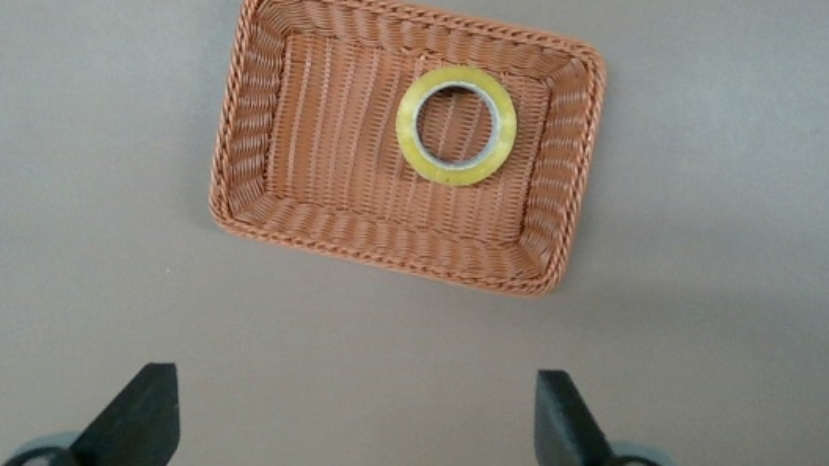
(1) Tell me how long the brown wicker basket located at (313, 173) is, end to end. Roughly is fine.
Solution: 34 cm
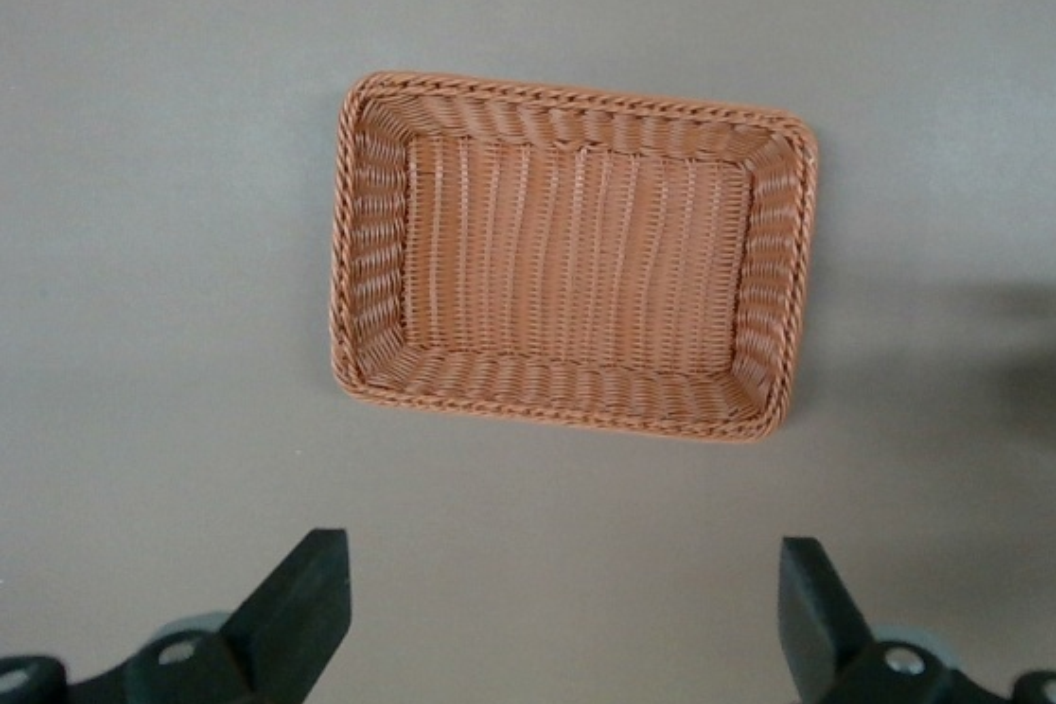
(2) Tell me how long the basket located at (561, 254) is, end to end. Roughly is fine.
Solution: 34 cm
